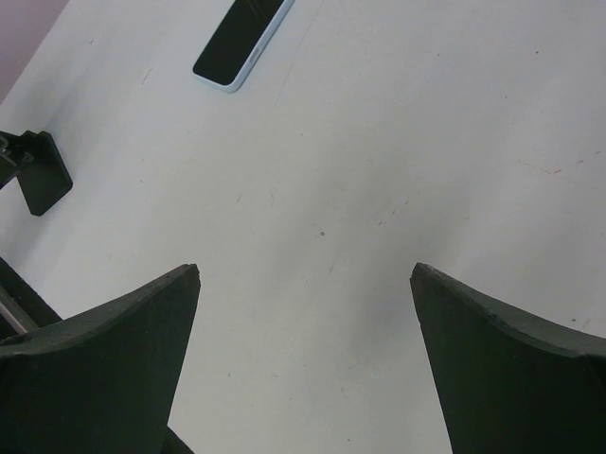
Operator: What forward distance along the gripper's axis separates the fingertips from the phone?
Robot: 39.6 centimetres
Operator: The phone sideways from the fingers: how far?
Robot: left by 6.6 centimetres
